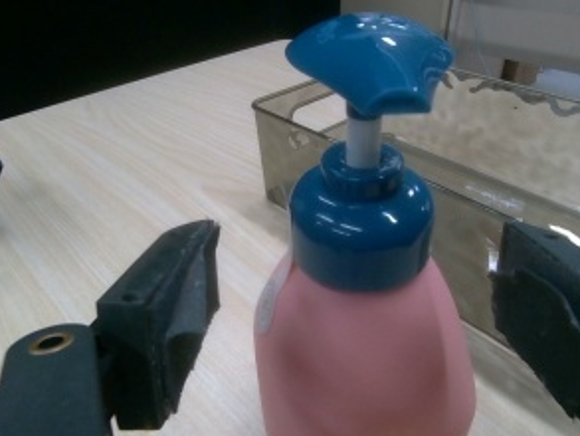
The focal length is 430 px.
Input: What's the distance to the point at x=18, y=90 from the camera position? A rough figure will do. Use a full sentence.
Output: From the viewpoint of this photo, the point at x=18, y=90 is 955 mm away.
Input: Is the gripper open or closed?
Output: Open
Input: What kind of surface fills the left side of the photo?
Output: It is a light, wood-grained tabletop.
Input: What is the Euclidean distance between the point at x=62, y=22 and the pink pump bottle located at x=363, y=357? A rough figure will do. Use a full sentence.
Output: Taking depth into account, the point at x=62, y=22 and the pink pump bottle located at x=363, y=357 are 1101 mm apart.
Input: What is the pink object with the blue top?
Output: A pump bottle
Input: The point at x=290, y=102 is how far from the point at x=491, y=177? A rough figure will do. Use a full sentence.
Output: Between the point at x=491, y=177 and the point at x=290, y=102, the distance is 174 mm.
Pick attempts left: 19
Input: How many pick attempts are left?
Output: 19 pick attempts
